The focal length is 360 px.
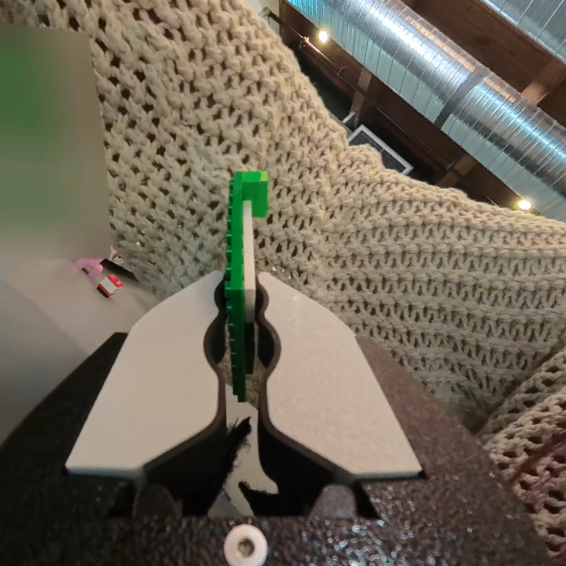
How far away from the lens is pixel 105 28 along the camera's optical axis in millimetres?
129

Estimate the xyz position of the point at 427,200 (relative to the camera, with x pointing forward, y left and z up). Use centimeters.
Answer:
(18.2, -6.7, 3.8)

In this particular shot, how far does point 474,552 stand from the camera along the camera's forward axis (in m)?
0.054

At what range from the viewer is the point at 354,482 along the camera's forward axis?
2.46 inches

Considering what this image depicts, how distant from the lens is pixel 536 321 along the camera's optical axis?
0.166 metres

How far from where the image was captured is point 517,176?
2.590 m

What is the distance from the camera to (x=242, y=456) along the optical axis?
32.6 centimetres

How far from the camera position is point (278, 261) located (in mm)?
193

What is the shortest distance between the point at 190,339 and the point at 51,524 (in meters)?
0.048

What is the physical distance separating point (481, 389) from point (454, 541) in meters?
0.170

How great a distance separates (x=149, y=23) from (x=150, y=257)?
94 mm

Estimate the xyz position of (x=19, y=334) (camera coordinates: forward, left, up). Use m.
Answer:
(0.180, 0.146, -0.029)

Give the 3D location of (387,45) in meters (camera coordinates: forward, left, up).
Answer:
(2.593, -0.677, 1.582)

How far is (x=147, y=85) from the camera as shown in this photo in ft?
0.485

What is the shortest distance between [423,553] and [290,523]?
0.018m

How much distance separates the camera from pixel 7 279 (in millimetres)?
211

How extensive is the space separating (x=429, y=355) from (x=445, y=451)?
4.57 inches
